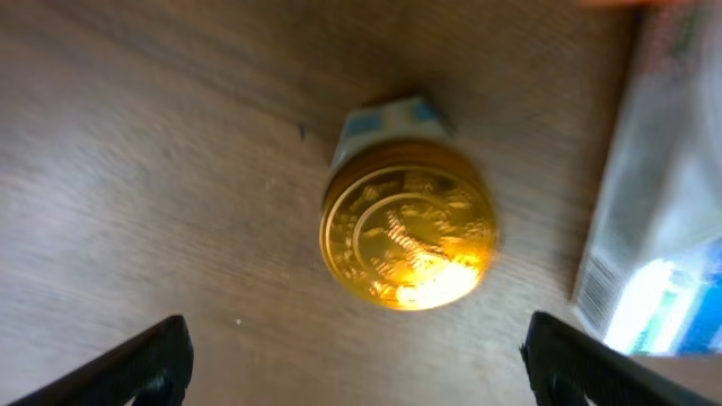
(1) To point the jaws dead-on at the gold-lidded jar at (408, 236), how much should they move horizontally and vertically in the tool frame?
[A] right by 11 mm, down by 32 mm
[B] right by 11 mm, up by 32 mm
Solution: B
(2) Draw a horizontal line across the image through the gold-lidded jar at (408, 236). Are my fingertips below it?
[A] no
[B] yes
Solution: B
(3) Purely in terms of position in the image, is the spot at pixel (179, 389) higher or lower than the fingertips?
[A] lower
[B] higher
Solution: A
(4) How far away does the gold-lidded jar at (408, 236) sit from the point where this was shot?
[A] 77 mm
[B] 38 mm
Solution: A
